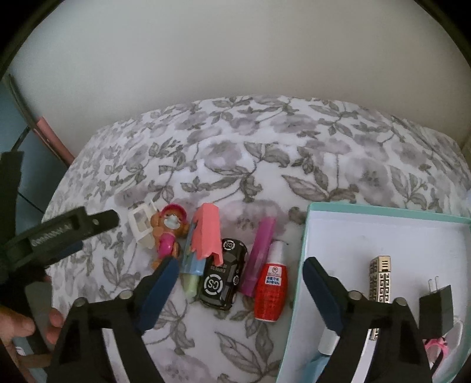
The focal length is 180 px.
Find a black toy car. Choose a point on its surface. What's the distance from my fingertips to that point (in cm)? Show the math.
Where the fingertips would meet: pixel (240, 257), depth ≈ 12.9 cm
Black toy car: pixel (224, 278), depth ≈ 15.2 cm
Forward = object depth - fingertip depth = 15.2 - 12.9 = 2.3 cm
Right of the fingertips ≈ -1.4 cm
Down from the fingertips ≈ 2.7 cm
Distance = sqrt(forward^2 + right^2 + down^2) = sqrt(2.3^2 + (-1.4)^2 + 2.7^2) = 3.8 cm
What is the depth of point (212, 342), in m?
0.145
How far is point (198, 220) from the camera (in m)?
0.181
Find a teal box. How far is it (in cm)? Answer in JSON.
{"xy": [383, 212], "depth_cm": 14.4}
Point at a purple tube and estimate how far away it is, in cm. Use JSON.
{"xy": [260, 256], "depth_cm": 16.8}
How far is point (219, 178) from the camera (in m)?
0.243
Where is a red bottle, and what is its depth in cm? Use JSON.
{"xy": [271, 290], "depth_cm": 14.5}
